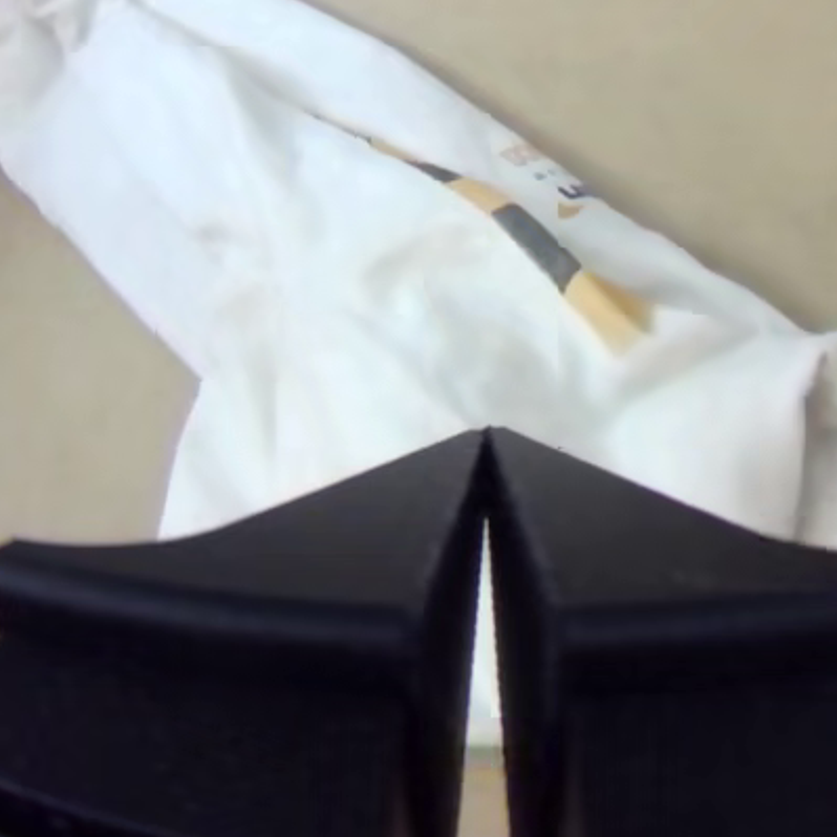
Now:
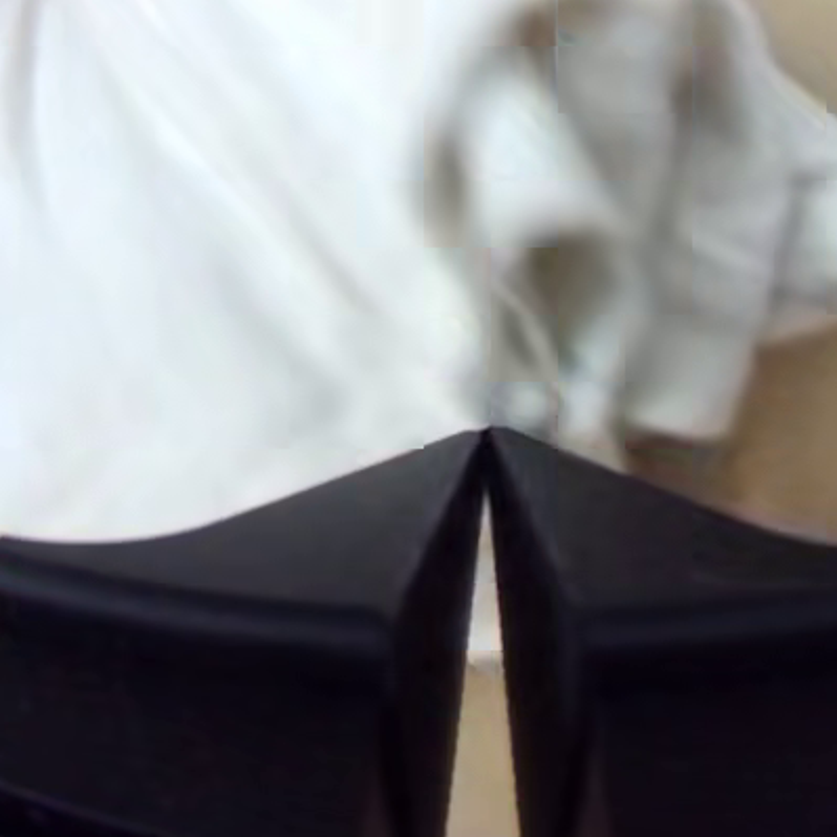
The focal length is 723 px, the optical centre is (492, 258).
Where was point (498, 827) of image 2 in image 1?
out of view
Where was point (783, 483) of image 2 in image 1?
out of view
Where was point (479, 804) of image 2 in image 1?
out of view
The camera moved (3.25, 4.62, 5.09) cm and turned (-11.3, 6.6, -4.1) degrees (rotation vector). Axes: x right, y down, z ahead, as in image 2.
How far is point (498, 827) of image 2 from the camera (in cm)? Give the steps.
Same point in image 1: out of view, so can't triangulate
Depth by eye: about 14.4 cm
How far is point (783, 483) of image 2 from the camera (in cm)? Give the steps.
Same point in image 1: out of view, so can't triangulate
Depth by eye: about 14.4 cm
